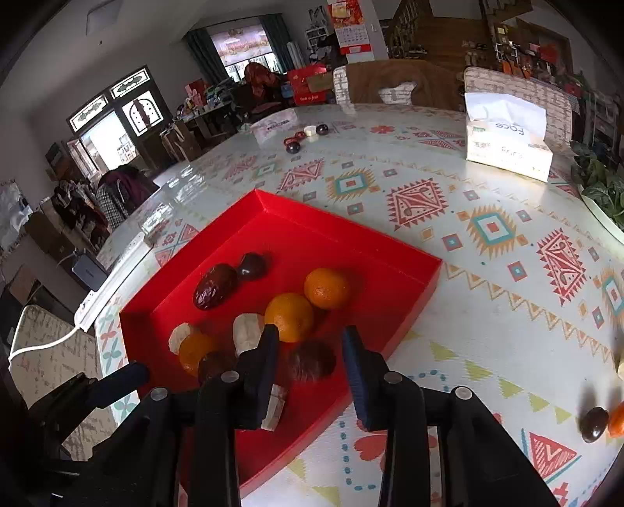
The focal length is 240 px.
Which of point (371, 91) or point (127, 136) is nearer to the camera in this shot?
point (371, 91)

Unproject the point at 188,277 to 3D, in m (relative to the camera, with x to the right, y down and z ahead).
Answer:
(-0.144, 0.010, 0.264)

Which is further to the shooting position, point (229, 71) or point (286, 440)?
point (229, 71)

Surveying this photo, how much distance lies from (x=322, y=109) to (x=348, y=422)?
78.3cm

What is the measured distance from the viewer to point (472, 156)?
0.25 m

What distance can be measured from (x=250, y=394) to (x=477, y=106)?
401mm

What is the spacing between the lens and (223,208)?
356 mm

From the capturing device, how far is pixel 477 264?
171 millimetres

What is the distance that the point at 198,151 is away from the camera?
3.54 meters

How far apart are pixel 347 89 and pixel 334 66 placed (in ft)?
6.48

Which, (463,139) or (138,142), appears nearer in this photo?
(463,139)

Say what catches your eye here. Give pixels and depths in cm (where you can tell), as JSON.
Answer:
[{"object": "tissue box", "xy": [507, 144]}, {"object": "blurred date", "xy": [312, 361], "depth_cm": 14.4}, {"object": "loose dark fruit", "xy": [595, 423]}, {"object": "patterned table", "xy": [488, 272], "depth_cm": 16.2}]

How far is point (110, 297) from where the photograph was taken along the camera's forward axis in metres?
0.31

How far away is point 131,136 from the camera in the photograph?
315.4cm

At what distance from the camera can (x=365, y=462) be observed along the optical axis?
0.357 feet

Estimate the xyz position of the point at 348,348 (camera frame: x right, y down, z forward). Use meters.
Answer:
(0.018, 0.035, 0.100)

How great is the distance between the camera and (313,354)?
0.481ft

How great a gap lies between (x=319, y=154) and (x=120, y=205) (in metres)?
1.00
